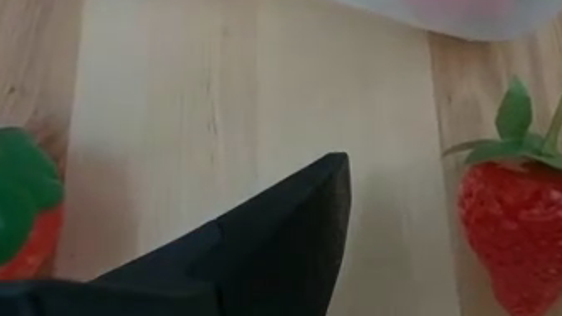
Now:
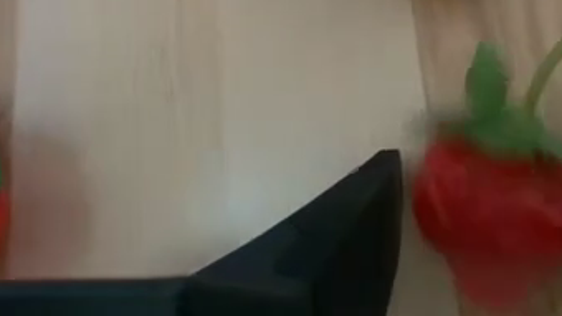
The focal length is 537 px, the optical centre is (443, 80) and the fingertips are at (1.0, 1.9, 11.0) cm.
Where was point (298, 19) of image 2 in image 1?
[329, 62]
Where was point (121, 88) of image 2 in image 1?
[169, 112]
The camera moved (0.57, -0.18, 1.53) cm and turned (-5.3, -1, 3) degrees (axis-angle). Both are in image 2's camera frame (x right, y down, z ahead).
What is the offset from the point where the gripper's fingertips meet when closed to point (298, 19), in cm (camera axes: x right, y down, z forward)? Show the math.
Match in image 1: (329, 62)
Lens distortion: small
Without the rotation = (329, 62) rotated by (5.3, 1, -3) degrees = (336, 18)
Parallax in x = 336 - 298 = 38 px
Pixels from centre = 336 - 443 = -107 px
Depth = (focal length * move right - pixels from centre * move ahead) / parallax = (537 * 0.57 - (-107) * 1.53) / 38 = (306.09 - (-163.71)) / 38 = 469.8 / 38 = 12.4 cm
Right of the camera = (x - centre x) * depth / focal length = (298 - 443) * 12.4 / 537 = -3.3 cm
Down from the camera = (y - centre y) * depth / focal length = (19 - 80) * 12.4 / 537 = -1.4 cm
From the fingertips = (right, down, depth) - fingertips = (-3.3, -1.4, 12.4) - (1.0, 1.9, 11.0) = (-4.3, -3.3, 1.4) cm
Would the fingertips close on that exact spot? no
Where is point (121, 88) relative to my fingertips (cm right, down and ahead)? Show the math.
Match in image 1: (169, 112)
Lens distortion: small
Without the rotation = (169, 112) rotated by (5.3, 1, -3) degrees = (182, 76)
Parallax in x = 182 - 121 = 61 px
Pixels from centre = 182 - 443 = -261 px
Depth = (focal length * move right - pixels from centre * move ahead) / parallax = (537 * 0.57 - (-261) * 1.53) / 61 = (306.09 - (-399.33)) / 61 = 705.42 / 61 = 11.6 cm
Right of the camera = (x - centre x) * depth / focal length = (121 - 443) * 11.6 / 537 = -7.0 cm
Down from the camera = (y - centre y) * depth / focal length = (88 - 80) * 11.6 / 537 = 0.2 cm
From the fingertips = (right, down, depth) - fingertips = (-7.0, 0.2, 11.6) - (1.0, 1.9, 11.0) = (-8.0, -1.7, 0.6) cm
Would the fingertips close on that exact spot? no
